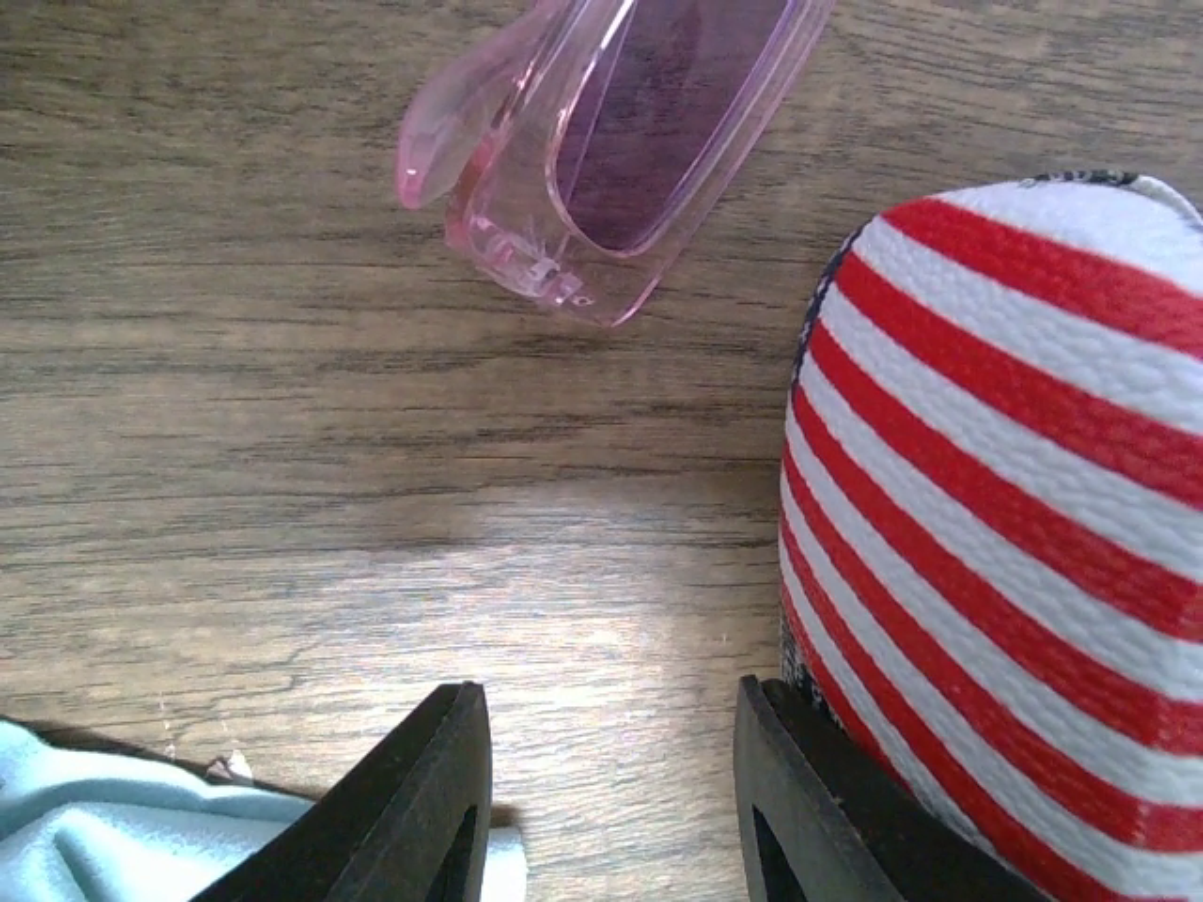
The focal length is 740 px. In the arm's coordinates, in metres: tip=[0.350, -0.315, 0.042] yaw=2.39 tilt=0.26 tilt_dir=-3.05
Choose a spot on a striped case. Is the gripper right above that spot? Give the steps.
Striped case: at (991, 468)
Spot straight below the gripper: (579, 613)
Offset right in the image ≈ 0.025 m
Offset up in the image ≈ 0.041 m
Image right, in the arm's axes = (cos(yaw), sin(yaw)) = (cos(2.39), sin(2.39)) = (-0.731, 0.683)
Image up, in the arm's axes = (-sin(yaw), cos(yaw)) = (-0.683, -0.731)
Move = offset right × image right + offset up × image up = 0.025 × (-0.731, 0.683) + 0.041 × (-0.683, -0.731) = (-0.046, -0.013) m
Target = tip + move = (0.350, -0.315) + (-0.046, -0.013) = (0.304, -0.328) m
Distance to move = √((-0.046)² + (-0.013)²) = 0.048 m
Lined up (within 0.02 m)? 0.048 ≥ 0.02, so no
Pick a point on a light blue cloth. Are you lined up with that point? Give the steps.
Light blue cloth: at (98, 827)
Spot straight below the gripper: (579, 613)
Offset right in the image ≈ -0.078 m
Offset up in the image ≈ -0.028 m
Image right, in the arm's axes = (cos(yaw), sin(yaw)) = (cos(2.39), sin(2.39)) = (-0.731, 0.683)
Image up, in the arm's axes = (-sin(yaw), cos(yaw)) = (-0.683, -0.731)
Move = offset right × image right + offset up × image up = -0.078 × (-0.731, 0.683) + (-0.028) × (-0.683, -0.731) = (0.076, -0.033) m
Target = tip + move = (0.350, -0.315) + (0.076, -0.033) = (0.426, -0.348) m
Distance to move = √(0.076² + (-0.033)²) = 0.083 m
Lined up (within 0.02 m)? 0.083 ≥ 0.02, so no
